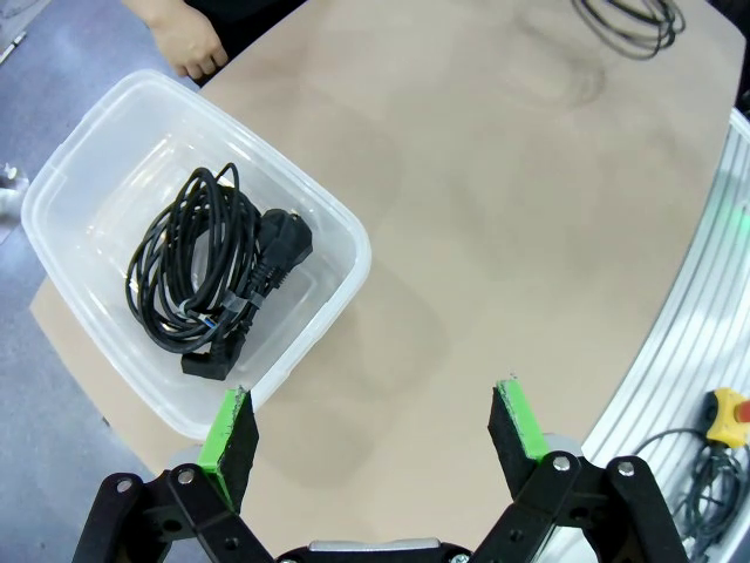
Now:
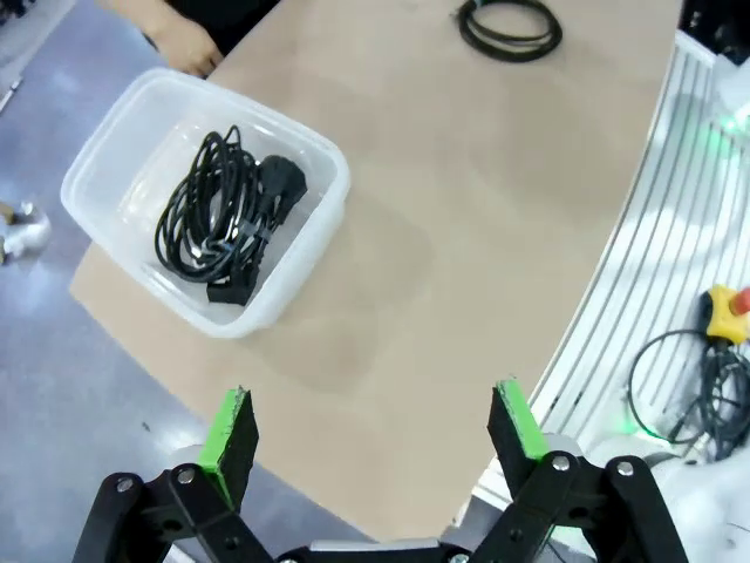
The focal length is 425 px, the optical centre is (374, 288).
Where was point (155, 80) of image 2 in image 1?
[143, 83]
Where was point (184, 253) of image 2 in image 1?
[158, 304]
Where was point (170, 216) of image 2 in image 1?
[146, 252]
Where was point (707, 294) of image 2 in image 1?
[712, 395]
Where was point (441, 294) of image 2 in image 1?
[451, 395]
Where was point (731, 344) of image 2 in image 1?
[727, 447]
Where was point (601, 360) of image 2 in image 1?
[598, 455]
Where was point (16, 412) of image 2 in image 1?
out of view
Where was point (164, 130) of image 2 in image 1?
[150, 142]
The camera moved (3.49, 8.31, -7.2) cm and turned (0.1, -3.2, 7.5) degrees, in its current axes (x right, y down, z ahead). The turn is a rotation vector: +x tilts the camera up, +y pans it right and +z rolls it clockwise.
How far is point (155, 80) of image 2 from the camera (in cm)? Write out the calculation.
In image 1: (143, 83)
Lens distortion: too large to triangulate
Depth ≈ 43.7 cm
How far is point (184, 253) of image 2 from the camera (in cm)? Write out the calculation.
In image 1: (158, 304)
Lens distortion: too large to triangulate
Depth ≈ 49.4 cm
